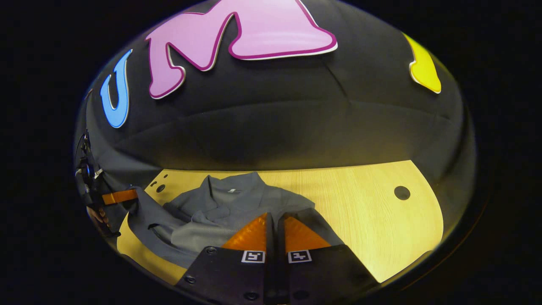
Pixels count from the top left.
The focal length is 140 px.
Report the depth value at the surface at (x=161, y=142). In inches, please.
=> 12.3
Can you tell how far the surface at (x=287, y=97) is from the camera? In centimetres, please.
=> 20.4
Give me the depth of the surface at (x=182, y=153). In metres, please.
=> 0.359
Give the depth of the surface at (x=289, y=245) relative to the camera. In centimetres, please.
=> 7.7
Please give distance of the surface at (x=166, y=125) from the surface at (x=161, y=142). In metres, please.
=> 0.099
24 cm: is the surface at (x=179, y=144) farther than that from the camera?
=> Yes
